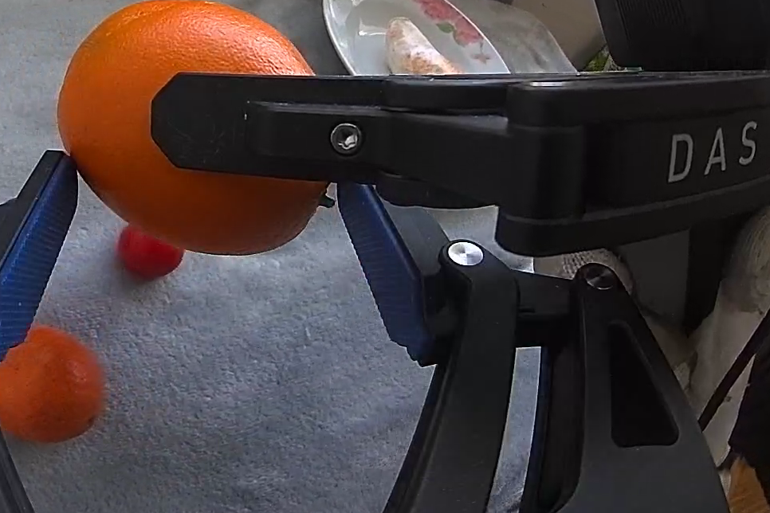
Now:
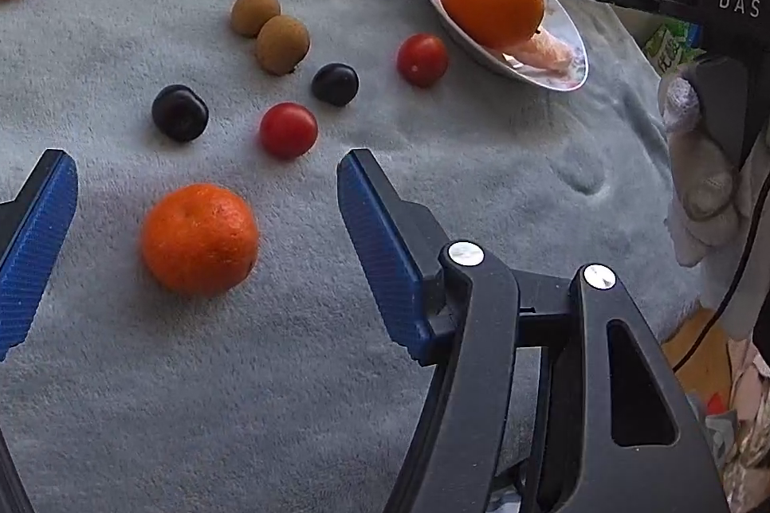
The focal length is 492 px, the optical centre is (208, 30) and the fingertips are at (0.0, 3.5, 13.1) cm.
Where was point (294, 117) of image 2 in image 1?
[150, 240]
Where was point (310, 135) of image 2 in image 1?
[172, 257]
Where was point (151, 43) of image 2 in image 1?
[2, 136]
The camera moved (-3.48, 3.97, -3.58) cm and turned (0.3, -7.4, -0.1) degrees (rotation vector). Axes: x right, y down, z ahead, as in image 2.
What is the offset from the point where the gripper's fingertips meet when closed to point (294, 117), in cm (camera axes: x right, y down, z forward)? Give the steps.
In image 1: (150, 240)
Lens distortion: too large to triangulate
Depth: about 20.6 cm
Right of the camera = (x - centre x) * depth / focal length = (294 - 208) * 20.6 / 492 = 3.6 cm
Down from the camera = (y - centre y) * depth / focal length = (117 - 30) * 20.6 / 492 = 3.6 cm
Offset = (right, down, depth) - fingertips = (3.6, 3.6, 20.6) - (0.0, 3.5, 13.1) = (3.6, 0.1, 7.5) cm
Would closing now pinch that exact spot? no
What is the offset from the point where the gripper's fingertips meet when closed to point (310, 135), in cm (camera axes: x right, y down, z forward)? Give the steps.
In image 1: (172, 257)
Lens distortion: too large to triangulate
Depth: about 20.5 cm
Right of the camera: about 4.4 cm
Down from the camera: about 4.6 cm
Offset = (right, down, depth) - fingertips = (4.4, 4.6, 20.5) - (0.0, 3.5, 13.1) = (4.4, 1.1, 7.4) cm
Would closing now pinch that exact spot? no
